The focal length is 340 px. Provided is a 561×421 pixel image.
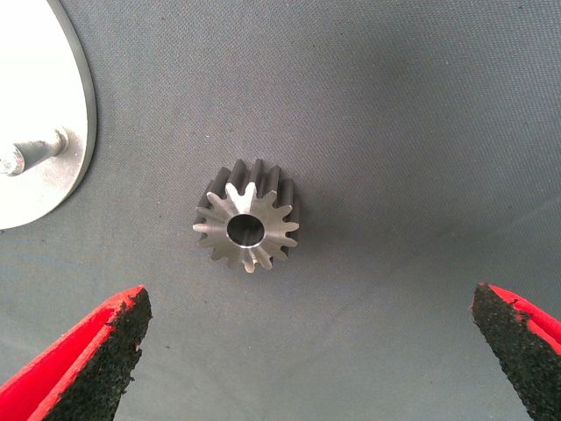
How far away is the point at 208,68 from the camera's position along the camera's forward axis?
12.8 centimetres

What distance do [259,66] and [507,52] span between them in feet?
0.297

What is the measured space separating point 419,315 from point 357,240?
6.2 centimetres

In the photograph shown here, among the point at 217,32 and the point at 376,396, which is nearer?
the point at 217,32

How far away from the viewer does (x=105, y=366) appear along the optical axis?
0.240ft

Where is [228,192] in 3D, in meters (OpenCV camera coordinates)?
(-0.021, -0.009, 0.126)

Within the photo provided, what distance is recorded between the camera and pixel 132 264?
0.576 feet

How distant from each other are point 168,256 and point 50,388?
111mm

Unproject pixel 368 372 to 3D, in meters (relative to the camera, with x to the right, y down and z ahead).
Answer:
(0.053, 0.097, 0.210)

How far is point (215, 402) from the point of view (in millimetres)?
232

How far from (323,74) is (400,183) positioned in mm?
57

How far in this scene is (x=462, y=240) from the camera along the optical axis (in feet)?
0.528

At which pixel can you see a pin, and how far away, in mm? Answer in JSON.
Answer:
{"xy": [31, 153], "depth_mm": 118}

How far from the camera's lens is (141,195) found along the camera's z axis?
6.12 inches

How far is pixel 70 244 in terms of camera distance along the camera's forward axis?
6.72 inches

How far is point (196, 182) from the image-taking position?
5.96 inches

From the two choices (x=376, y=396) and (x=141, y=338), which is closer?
(x=141, y=338)

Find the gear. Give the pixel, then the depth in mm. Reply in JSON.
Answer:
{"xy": [247, 225], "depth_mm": 141}
